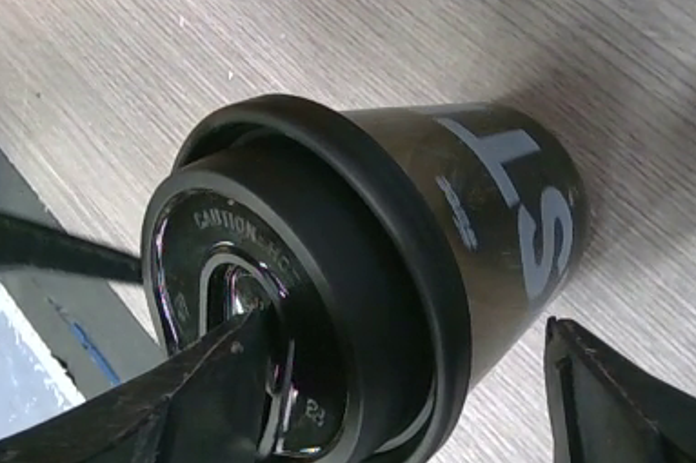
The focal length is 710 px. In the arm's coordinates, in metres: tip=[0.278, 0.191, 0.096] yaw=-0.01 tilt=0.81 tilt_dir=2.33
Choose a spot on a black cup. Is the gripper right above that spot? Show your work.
Black cup: pixel (398, 240)
Spot straight below the gripper: (405, 333)
Gap right in the image: about 0.008 m
Gap up in the image: about 0.026 m
Image right, in the arm's axes = (cos(yaw), sin(yaw)) = (cos(-0.01), sin(-0.01)) = (1.000, -0.010)
Image up, in the arm's axes = (-sin(yaw), cos(yaw)) = (0.010, 1.000)
Move = gap right * image right + gap up * image up = 0.008 * (1.000, -0.010) + 0.026 * (0.010, 1.000) = (0.008, 0.026) m
New position = tip + move = (0.278, 0.191) + (0.008, 0.026) = (0.286, 0.217) m
Distance to move = sqrt(0.008^2 + 0.026^2) = 0.027 m
Lined up (within 0.02 m)? 0.027 >= 0.02, so no
